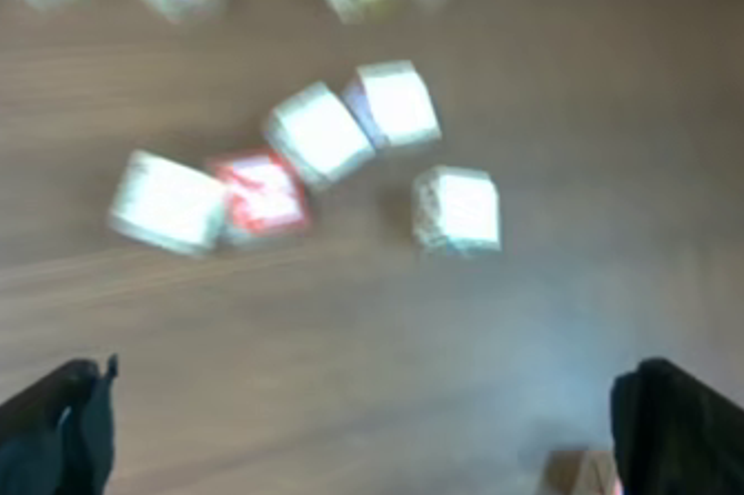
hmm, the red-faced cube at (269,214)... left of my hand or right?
Left.
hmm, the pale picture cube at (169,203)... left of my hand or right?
Left.
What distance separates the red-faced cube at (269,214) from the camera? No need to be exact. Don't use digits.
Three hundred fourteen millimetres.
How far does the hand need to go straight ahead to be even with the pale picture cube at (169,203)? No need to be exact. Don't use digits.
One hundred eighty-five millimetres.
